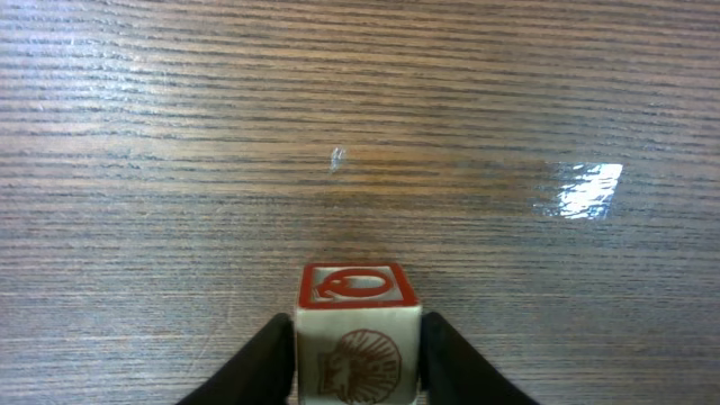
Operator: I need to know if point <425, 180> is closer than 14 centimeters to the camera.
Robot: Yes
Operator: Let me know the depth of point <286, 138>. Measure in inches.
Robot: It's 4.1 inches away.
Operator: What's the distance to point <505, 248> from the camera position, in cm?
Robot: 11.7 centimeters or so.
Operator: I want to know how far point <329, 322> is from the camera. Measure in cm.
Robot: It's about 8.3 centimeters away.
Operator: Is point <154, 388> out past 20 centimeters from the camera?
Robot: No
